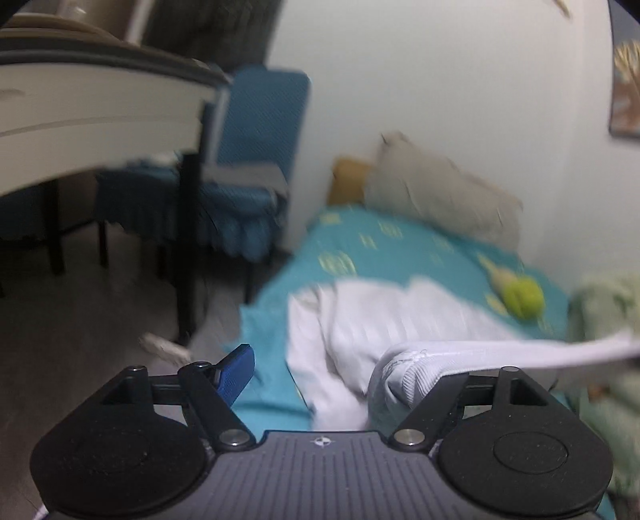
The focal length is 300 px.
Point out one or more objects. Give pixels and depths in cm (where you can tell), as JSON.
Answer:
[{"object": "white table", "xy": [99, 116], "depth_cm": 29.6}, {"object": "white garment", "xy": [359, 320]}, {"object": "blue chair", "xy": [259, 132], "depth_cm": 116.7}]

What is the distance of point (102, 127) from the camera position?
31.3cm

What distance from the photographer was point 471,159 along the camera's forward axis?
1123mm

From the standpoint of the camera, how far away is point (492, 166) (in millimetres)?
1118

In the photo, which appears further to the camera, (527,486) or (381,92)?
(381,92)

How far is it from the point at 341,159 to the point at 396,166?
0.251 metres

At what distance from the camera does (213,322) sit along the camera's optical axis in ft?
3.158

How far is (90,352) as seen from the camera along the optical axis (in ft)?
2.220

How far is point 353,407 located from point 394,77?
4.172 ft

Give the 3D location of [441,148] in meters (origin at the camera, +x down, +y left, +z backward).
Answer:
(-0.560, -0.502, -1.129)

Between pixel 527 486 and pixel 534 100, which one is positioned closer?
pixel 527 486

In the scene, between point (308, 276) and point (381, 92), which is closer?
point (308, 276)

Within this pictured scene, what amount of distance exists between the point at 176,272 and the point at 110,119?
52.1 cm

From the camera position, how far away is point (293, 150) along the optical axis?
47.35 inches

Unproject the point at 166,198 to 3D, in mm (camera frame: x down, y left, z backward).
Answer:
(-282, 556, -920)

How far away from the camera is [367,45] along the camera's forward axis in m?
0.988

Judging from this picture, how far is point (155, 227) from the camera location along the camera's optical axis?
983mm

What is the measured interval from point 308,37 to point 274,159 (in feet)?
2.027
